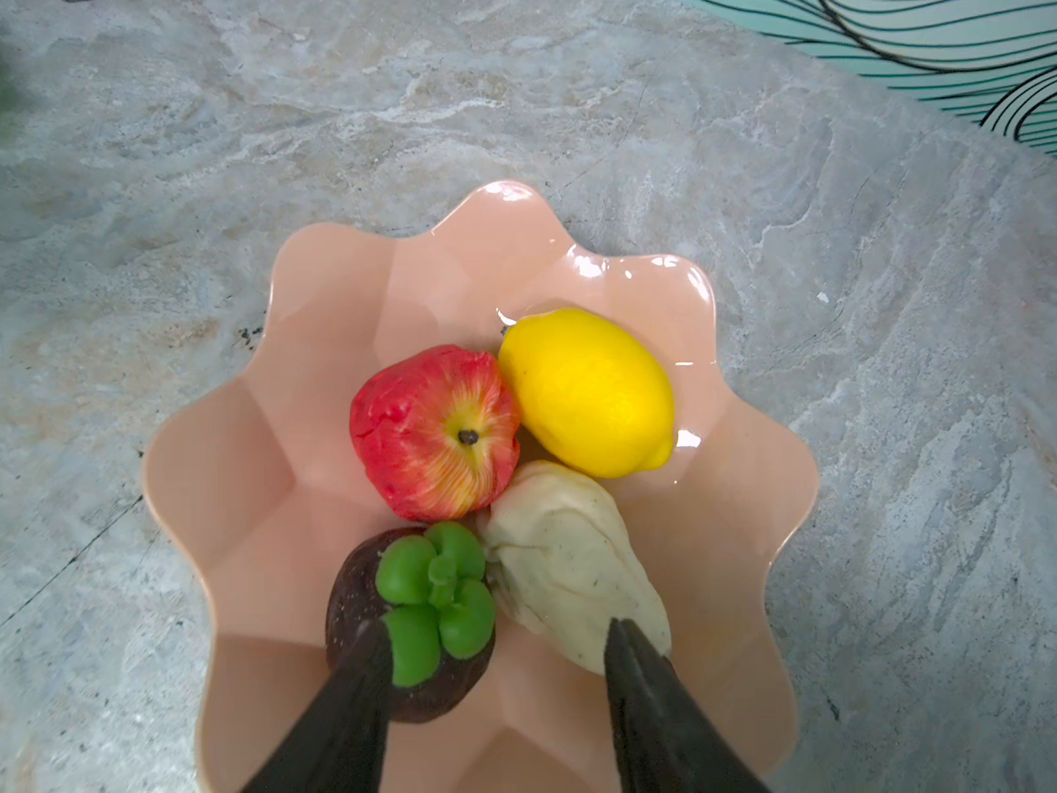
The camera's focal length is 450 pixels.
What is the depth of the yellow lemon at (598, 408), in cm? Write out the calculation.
Real span ~ 7.2 cm
Opposite edges: (556, 311), (628, 474)
Span in pixels = sqrt((628 - 556)**2 + (474 - 311)**2) = 178 px
Depth = focal length * real span / span in pixels = 450 * 7.2 / 178 = 18.2 cm
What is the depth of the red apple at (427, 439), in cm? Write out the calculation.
Real span ~ 6.3 cm
Opposite edges: (365, 468), (515, 401)
Span in pixels = sqrt((515 - 365)**2 + (468 - 401)**2) = 164 px
Depth = focal length * real span / span in pixels = 450 * 6.3 / 164 = 17.3 cm
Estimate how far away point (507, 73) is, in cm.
33.6
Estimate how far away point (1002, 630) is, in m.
0.252
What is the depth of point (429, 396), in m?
0.161
